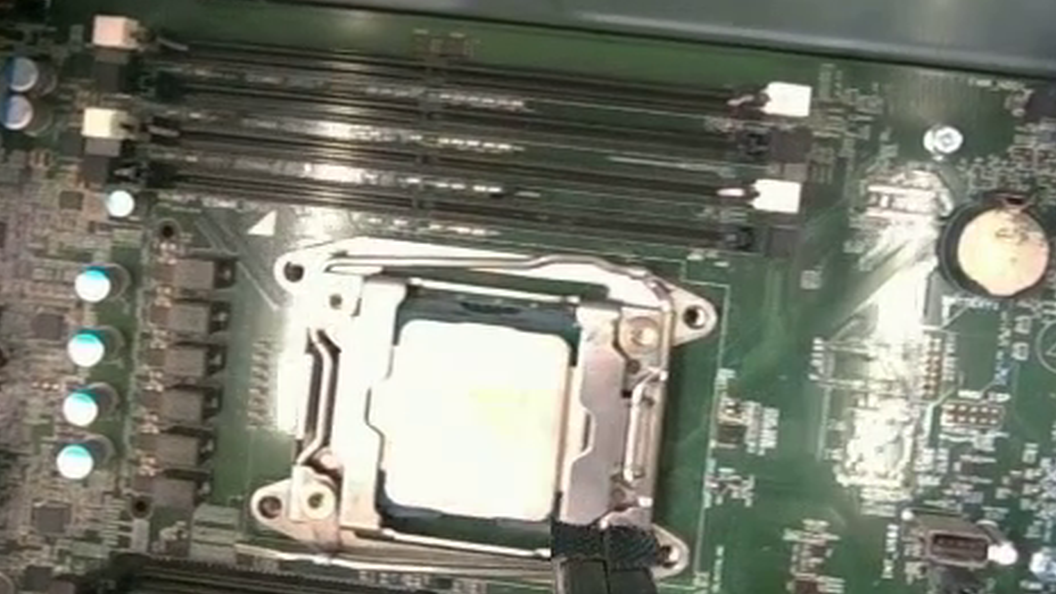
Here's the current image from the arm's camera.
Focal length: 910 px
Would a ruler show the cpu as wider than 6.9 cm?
no
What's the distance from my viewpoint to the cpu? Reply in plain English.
Roughly 20.5 cm from the viewpoint.
